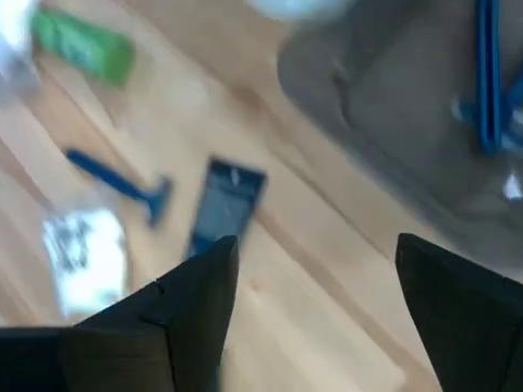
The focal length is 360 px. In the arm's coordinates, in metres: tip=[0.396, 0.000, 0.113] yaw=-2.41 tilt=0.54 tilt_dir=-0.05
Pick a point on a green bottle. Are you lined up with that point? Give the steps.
Green bottle: at (90, 47)
Spot straight below the gripper: (384, 226)
Offset right in the image ≈ -0.214 m
Offset up in the image ≈ 0.133 m
Image right, in the arm's axes = (cos(yaw), sin(yaw)) = (cos(-2.41), sin(-2.41)) = (-0.744, -0.668)
Image up, in the arm's axes = (-sin(yaw), cos(yaw)) = (0.668, -0.744)
Move = offset right × image right + offset up × image up = -0.214 × (-0.744, -0.668) + 0.133 × (0.668, -0.744) = (0.248, 0.044) m
New position = tip + move = (0.396, 0.000) + (0.248, 0.044) = (0.644, 0.044) m
Distance to move = √(0.248² + 0.044²) = 0.252 m
Lined up (within 0.02 m)? 0.252 ≥ 0.02, so no
